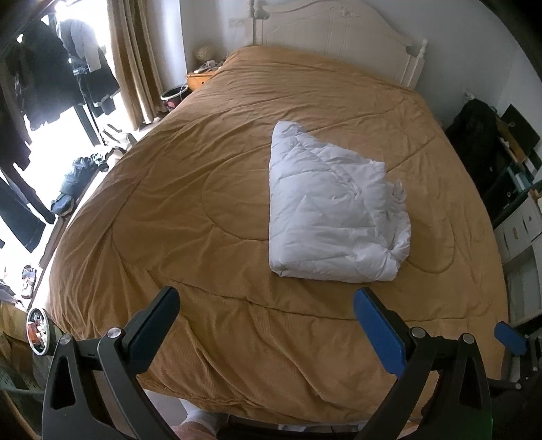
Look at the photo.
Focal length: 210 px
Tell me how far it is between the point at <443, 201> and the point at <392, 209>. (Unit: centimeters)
around 35.1 cm
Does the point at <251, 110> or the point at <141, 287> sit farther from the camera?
the point at <251, 110>
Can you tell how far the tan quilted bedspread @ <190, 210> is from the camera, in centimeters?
around 45.6 cm
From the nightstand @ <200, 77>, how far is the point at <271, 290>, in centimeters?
around 167.9 cm
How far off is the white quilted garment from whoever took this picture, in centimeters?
around 36.6 cm
